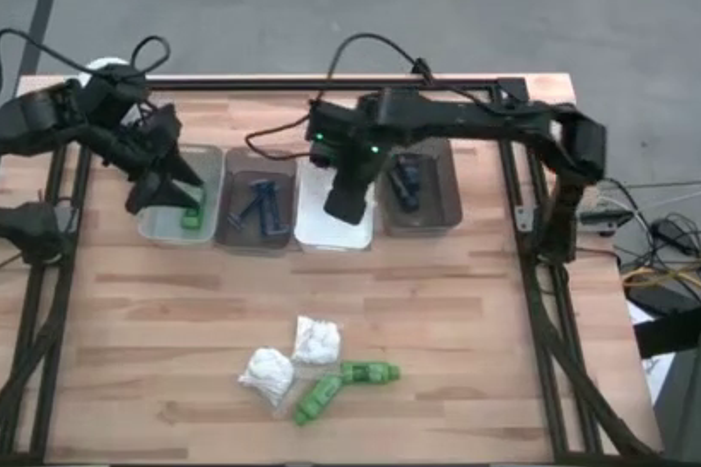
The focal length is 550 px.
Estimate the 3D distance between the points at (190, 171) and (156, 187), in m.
0.132
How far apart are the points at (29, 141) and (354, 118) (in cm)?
43.6
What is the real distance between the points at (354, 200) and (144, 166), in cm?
32.8
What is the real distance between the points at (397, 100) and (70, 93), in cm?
43.4
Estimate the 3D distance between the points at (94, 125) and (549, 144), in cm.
58.7
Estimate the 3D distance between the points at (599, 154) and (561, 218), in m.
0.202
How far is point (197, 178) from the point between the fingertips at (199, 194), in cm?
3.0
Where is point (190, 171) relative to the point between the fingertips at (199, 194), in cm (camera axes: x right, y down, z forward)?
-1.5, -3.3, 1.3
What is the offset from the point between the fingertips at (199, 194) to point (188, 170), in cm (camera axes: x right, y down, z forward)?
-1.8, -3.6, 1.2
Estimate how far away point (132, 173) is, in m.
0.772
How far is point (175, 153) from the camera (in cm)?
82.5
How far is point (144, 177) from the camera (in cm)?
71.5
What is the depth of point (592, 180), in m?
0.690
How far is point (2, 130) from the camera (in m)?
0.675
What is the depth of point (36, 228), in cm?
88.7
